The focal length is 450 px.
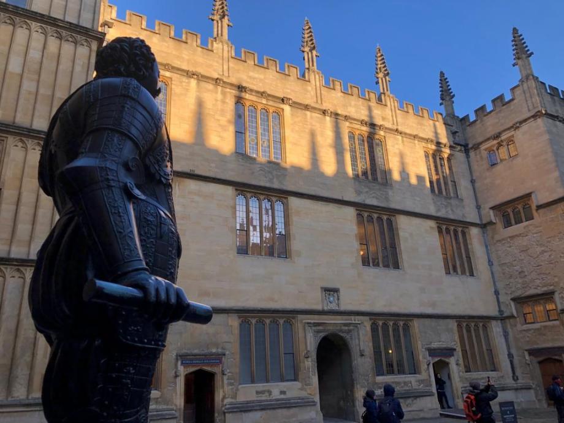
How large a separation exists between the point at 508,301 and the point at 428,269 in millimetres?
3918

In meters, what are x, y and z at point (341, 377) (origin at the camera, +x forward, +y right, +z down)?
(14.32, 1.88, 5.27)

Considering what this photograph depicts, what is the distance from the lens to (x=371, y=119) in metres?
18.1

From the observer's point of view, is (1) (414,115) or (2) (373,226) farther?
(1) (414,115)

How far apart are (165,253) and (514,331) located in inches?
726

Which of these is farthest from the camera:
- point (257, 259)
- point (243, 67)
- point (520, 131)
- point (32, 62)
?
point (520, 131)

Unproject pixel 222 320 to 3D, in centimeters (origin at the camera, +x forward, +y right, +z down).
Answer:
(1227, -163, 296)

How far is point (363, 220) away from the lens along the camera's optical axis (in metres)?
16.1

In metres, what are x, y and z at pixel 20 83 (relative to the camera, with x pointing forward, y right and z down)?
(10.88, -6.31, -3.10)

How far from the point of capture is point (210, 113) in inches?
567

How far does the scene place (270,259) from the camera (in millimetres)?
13586

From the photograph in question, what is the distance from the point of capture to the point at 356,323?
14.3 m

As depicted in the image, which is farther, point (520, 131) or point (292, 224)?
point (520, 131)

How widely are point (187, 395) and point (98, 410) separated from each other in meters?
12.5

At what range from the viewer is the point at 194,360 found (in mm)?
11531

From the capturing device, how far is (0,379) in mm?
8523

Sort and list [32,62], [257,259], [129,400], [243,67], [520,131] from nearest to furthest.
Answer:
1. [129,400]
2. [32,62]
3. [257,259]
4. [243,67]
5. [520,131]

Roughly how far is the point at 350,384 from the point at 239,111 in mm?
9521

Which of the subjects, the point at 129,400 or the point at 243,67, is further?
the point at 243,67

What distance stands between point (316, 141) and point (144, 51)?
13972 millimetres

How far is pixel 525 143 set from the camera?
60.3 ft

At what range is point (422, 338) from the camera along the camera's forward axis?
15.3m

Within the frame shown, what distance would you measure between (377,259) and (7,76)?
12.2 m
